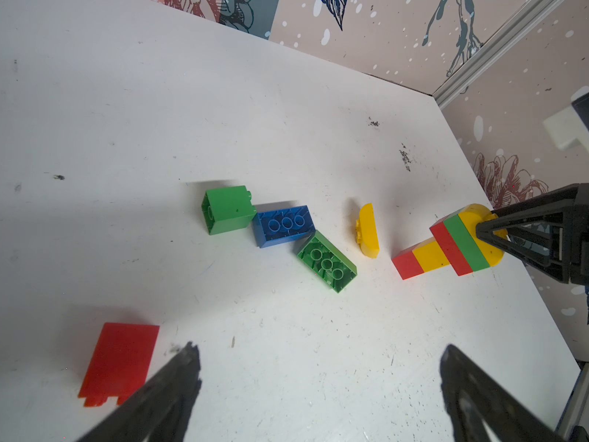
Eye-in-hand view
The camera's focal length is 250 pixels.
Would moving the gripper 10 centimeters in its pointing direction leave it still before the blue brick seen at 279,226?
Yes.
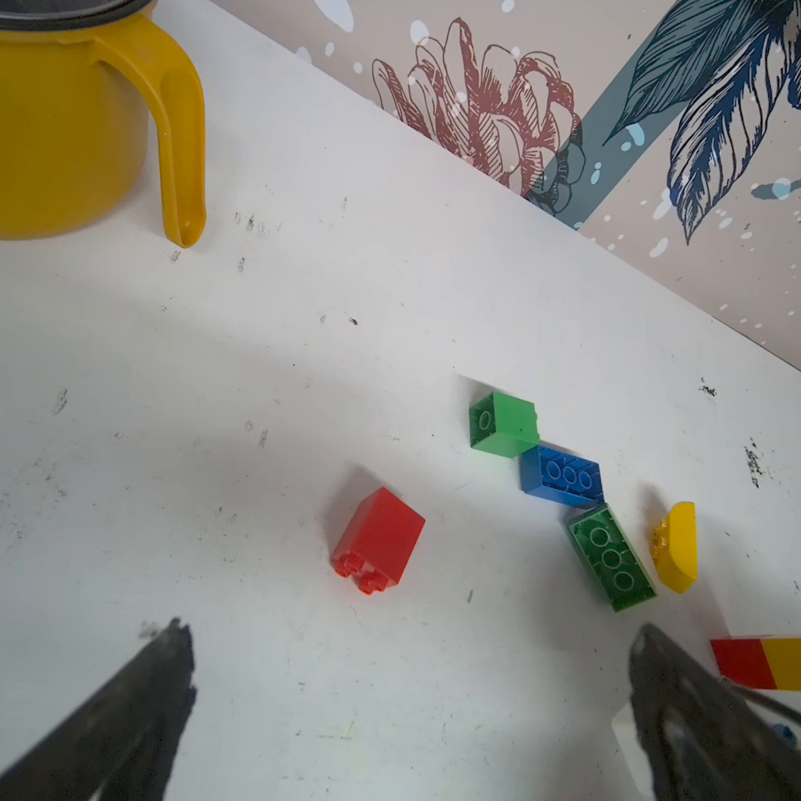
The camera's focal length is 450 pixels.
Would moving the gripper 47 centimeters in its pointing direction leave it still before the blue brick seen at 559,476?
No.
